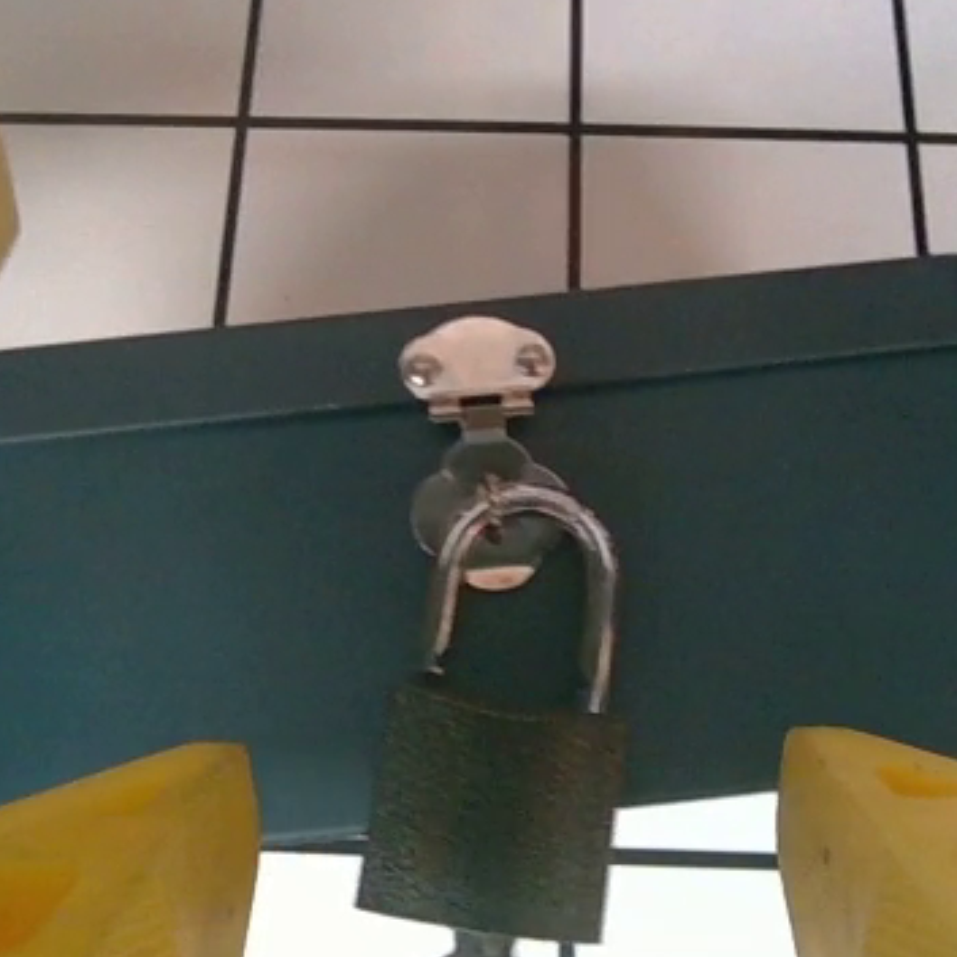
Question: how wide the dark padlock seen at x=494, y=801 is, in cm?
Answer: 2.8cm.

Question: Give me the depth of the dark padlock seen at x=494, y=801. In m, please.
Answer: 0.132m.

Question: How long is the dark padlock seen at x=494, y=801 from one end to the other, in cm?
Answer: 5.7cm.

